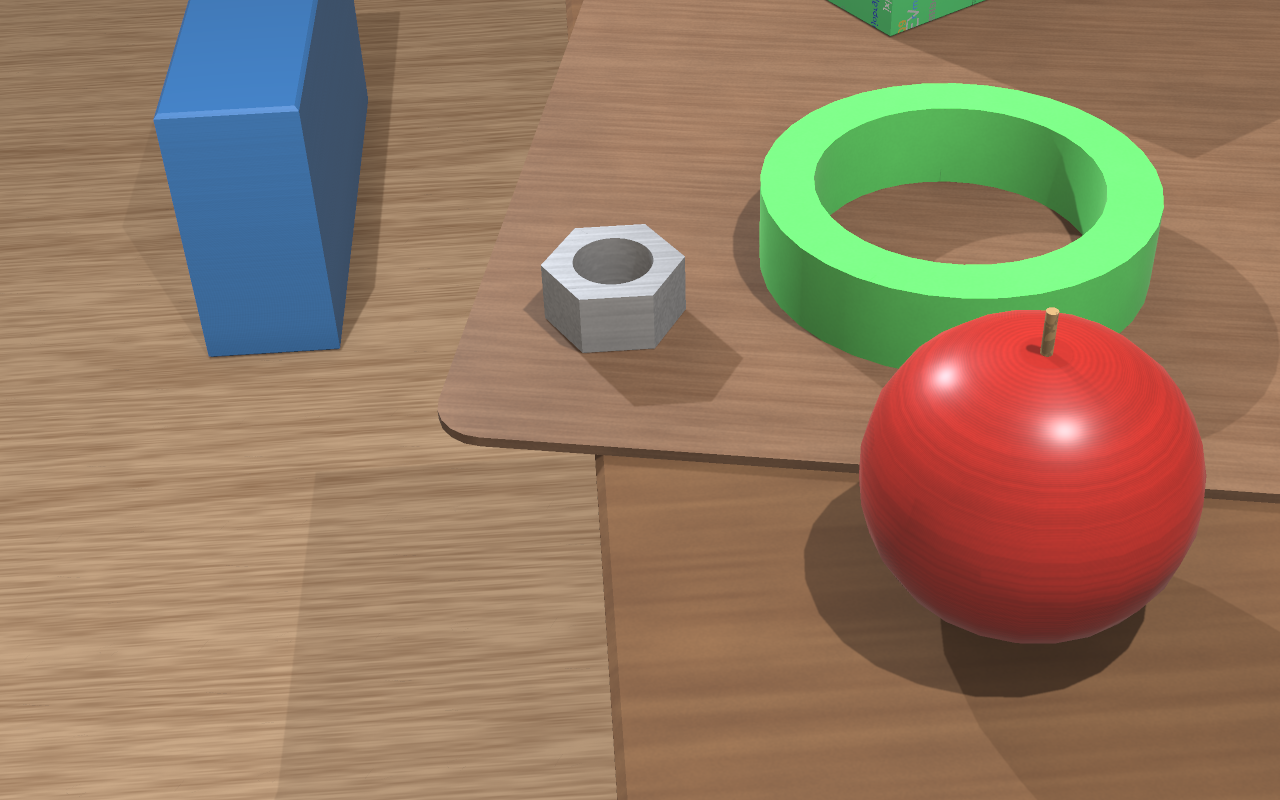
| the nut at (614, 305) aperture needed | 36 millimetres |
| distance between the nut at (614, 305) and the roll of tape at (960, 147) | 123 millimetres |
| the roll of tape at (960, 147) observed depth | 502 millimetres |
